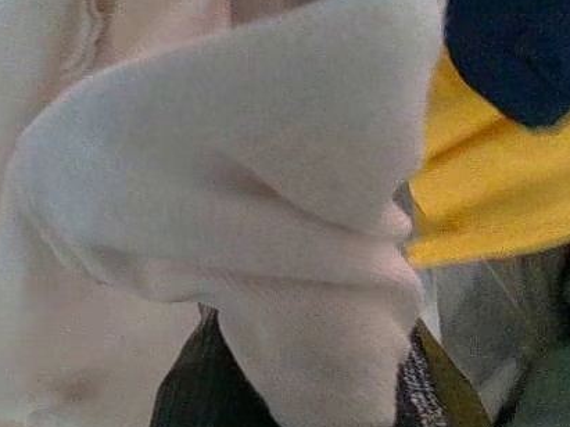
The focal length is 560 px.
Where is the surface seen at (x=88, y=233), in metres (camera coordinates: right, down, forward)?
(-0.024, 0.002, 0.065)

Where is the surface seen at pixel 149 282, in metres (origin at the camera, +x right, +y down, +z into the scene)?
(-0.016, 0.008, 0.065)

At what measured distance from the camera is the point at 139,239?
6.3 centimetres

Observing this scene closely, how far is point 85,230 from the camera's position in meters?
0.066

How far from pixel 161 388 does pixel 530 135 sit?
60.2cm

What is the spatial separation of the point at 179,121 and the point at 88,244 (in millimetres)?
20

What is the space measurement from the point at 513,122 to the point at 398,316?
1.978 feet

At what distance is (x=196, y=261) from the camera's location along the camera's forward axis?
6.1 cm

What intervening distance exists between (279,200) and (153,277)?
0.059ft

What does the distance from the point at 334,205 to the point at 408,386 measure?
22mm

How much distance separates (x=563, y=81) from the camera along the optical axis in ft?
1.664

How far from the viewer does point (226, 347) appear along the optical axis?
6.4 centimetres

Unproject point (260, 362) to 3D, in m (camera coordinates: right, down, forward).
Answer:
(-0.003, 0.016, 0.060)

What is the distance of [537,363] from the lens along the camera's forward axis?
35.10 inches

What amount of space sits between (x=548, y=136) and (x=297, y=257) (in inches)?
23.30

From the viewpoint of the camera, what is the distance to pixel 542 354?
89.9 centimetres

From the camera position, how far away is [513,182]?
64.1 cm

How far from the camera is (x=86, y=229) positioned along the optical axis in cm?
6.5
